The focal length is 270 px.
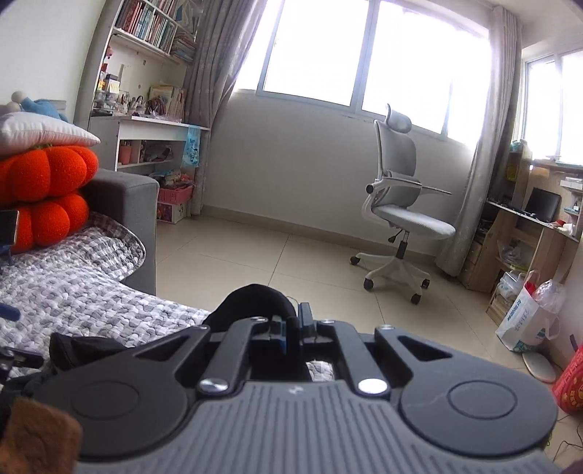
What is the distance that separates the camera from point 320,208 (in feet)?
7.00

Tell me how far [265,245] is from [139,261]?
1233 mm

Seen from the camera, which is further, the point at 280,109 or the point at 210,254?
the point at 280,109

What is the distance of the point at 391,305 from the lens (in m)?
1.39

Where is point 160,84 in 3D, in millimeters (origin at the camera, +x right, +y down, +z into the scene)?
(-1012, -1208, 1634)

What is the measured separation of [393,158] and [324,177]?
2.073 ft

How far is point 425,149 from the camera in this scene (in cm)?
185.0

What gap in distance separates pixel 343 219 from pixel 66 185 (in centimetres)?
191.8

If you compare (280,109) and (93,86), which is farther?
(280,109)

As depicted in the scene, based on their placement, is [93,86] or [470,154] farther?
[470,154]

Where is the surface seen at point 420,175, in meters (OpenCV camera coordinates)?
(0.995, -0.521, 1.907)

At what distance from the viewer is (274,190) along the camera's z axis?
212.8 centimetres

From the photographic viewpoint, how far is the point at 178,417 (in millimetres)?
44

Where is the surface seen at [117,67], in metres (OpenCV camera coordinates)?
(-1.109, -1.105, 1.168)

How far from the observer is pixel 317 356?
93 millimetres

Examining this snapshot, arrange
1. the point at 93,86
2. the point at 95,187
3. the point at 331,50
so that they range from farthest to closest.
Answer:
the point at 331,50 → the point at 93,86 → the point at 95,187

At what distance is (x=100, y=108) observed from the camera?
3.456ft

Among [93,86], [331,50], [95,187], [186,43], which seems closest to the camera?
[95,187]

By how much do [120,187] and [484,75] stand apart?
108.38 inches

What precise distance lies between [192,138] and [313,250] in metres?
1.16

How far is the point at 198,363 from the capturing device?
7.4cm

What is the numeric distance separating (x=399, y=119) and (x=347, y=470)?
1872 mm

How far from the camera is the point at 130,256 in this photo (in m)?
0.65
